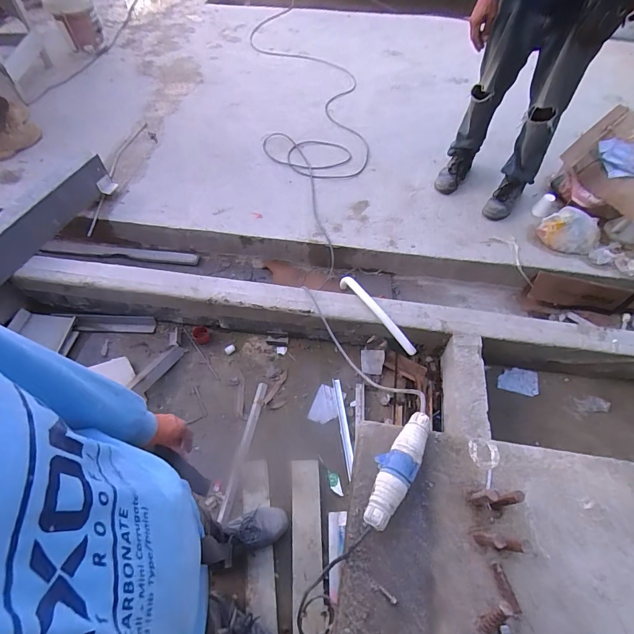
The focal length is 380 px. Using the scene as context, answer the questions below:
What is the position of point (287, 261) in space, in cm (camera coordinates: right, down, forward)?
(-14.2, -26.9, 181.7)

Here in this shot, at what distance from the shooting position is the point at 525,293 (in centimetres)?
167.0

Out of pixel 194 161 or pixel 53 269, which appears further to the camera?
pixel 194 161

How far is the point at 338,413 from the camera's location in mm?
1434

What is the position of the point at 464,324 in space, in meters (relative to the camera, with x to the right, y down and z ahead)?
(0.543, 0.027, 1.391)

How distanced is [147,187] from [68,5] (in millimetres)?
1149

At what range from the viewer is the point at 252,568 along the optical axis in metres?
1.163

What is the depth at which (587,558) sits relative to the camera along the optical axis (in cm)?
56.7

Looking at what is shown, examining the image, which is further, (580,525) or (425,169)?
(425,169)

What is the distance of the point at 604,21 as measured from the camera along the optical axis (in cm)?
112.6

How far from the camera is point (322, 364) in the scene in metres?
1.540

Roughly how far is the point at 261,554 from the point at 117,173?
73.39 inches

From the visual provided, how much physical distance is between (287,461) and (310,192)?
50.63 inches

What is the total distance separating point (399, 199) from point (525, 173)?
54.8 cm

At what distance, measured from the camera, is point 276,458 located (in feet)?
4.395

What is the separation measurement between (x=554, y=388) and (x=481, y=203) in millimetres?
885

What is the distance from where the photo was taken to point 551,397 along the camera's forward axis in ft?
4.767

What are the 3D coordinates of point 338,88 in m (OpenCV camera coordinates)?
(0.130, -1.373, 2.254)

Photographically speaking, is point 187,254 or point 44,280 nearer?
point 44,280

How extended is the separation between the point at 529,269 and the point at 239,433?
136.7 centimetres

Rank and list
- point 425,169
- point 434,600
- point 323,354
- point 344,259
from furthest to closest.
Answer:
point 425,169
point 344,259
point 323,354
point 434,600

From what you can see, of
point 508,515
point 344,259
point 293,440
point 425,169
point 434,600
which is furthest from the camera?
point 425,169

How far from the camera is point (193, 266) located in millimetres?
1827
